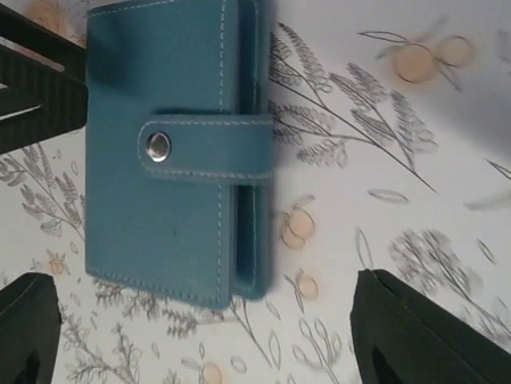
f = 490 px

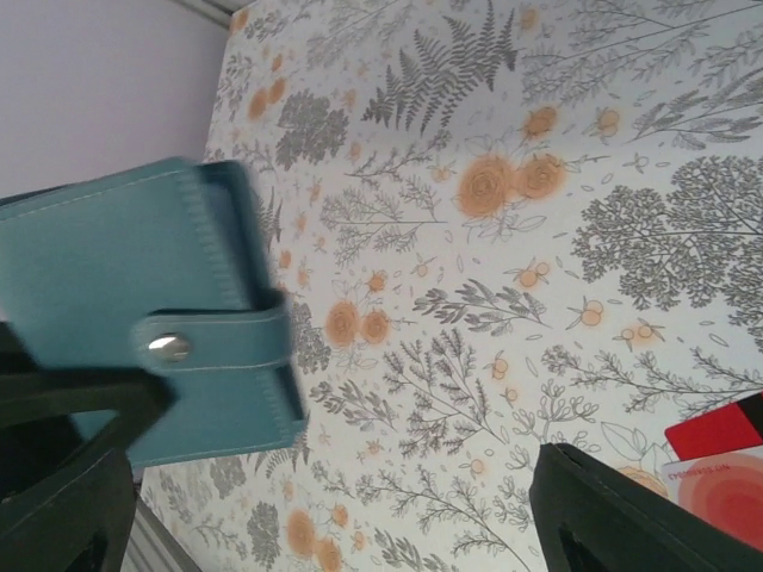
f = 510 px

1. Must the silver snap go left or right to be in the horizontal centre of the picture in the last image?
right
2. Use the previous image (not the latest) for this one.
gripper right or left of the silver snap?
right
